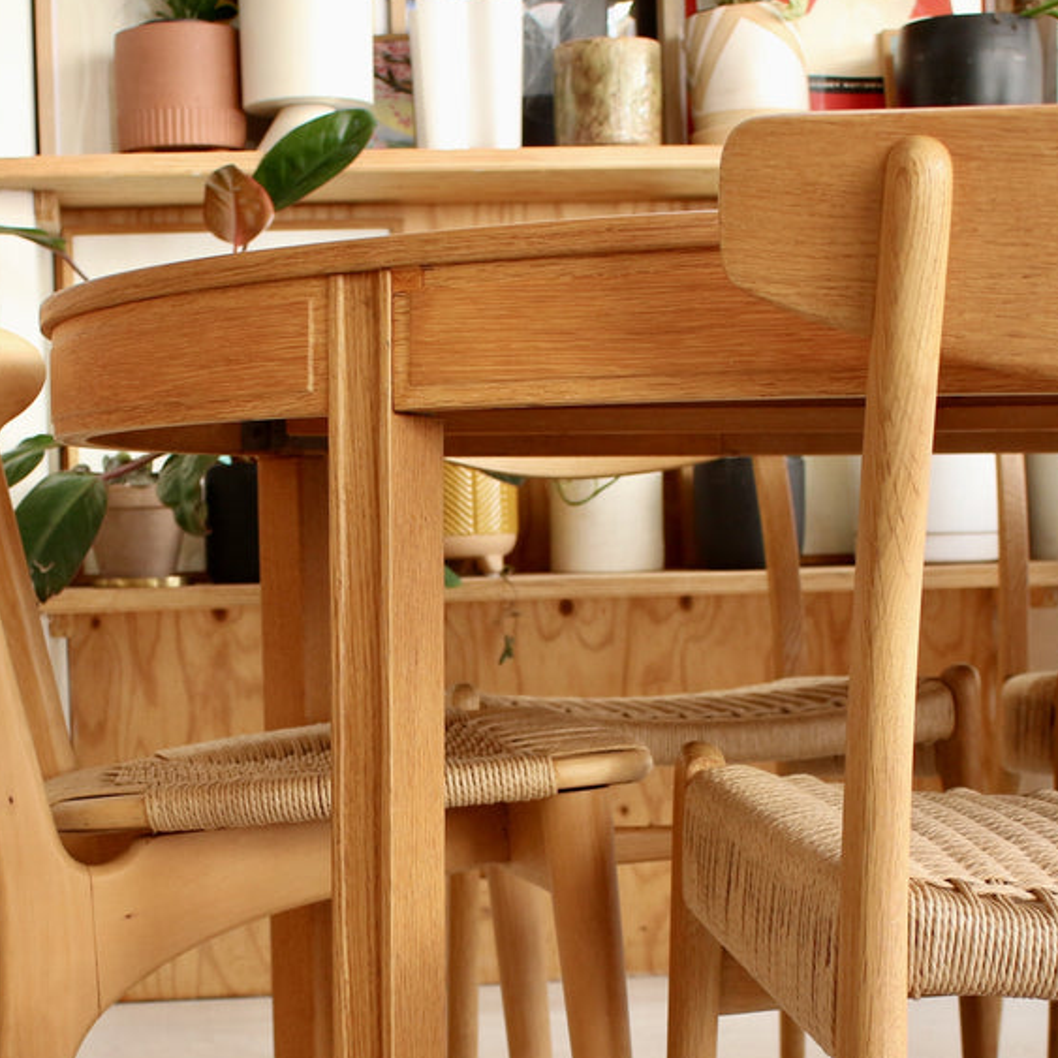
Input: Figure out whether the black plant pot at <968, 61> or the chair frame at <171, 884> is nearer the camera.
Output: the chair frame
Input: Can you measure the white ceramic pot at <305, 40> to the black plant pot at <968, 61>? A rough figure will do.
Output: 2 feet
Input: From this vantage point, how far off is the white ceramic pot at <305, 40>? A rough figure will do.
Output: 8 feet
